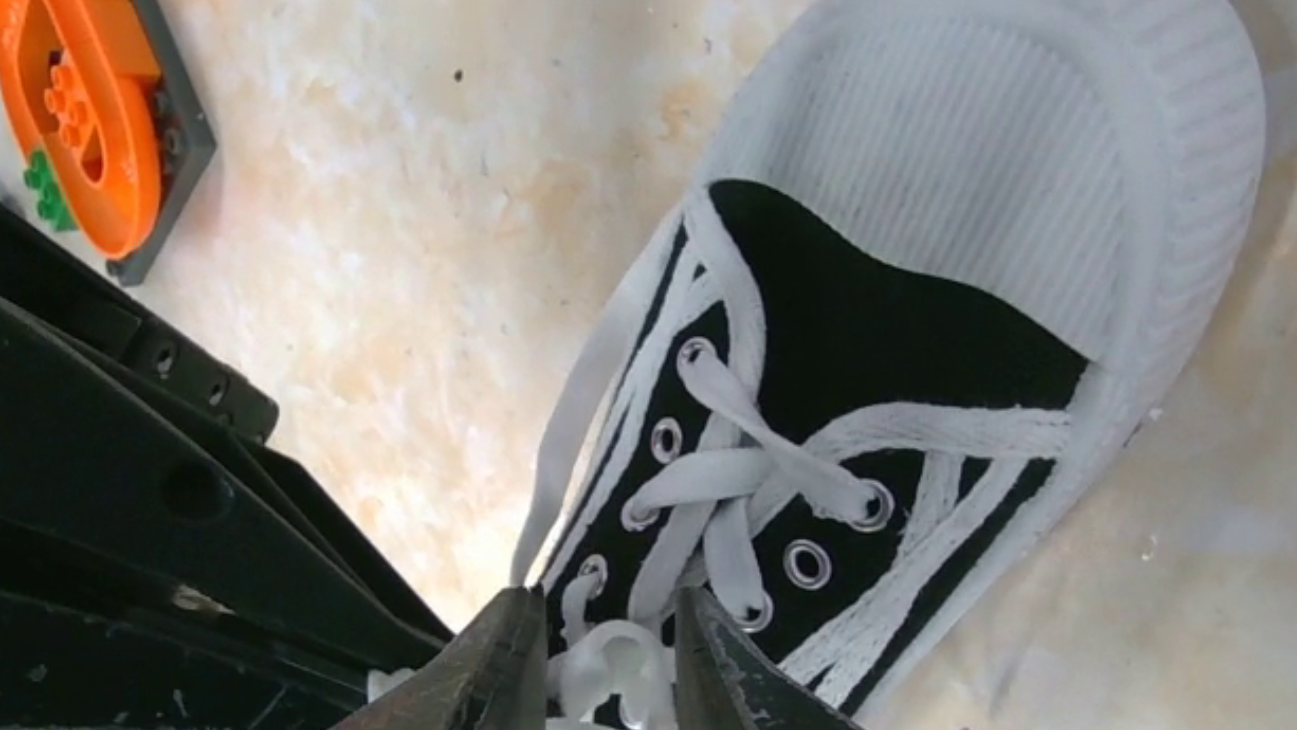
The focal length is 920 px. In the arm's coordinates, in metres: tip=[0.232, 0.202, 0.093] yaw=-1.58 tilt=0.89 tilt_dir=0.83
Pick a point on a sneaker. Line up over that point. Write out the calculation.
Sneaker: at (910, 303)
Spot straight below the gripper: (684, 568)
Offset right in the picture: about 0.030 m
Offset up in the picture: about 0.048 m
Picture right, in the arm's axes = (cos(yaw), sin(yaw)) = (cos(-1.58), sin(-1.58)) = (-0.009, -1.000)
Picture up, in the arm's axes = (-sin(yaw), cos(yaw)) = (1.000, -0.009)
Move = offset right * picture right + offset up * picture up = 0.030 * (-0.009, -1.000) + 0.048 * (1.000, -0.009) = (0.048, -0.030) m
Target = tip + move = (0.232, 0.202) + (0.048, -0.030) = (0.280, 0.172) m
Distance to move = sqrt(0.048^2 + (-0.030)^2) = 0.057 m
Lined up before the move (within 0.02 m)? 0.057 >= 0.02, so no
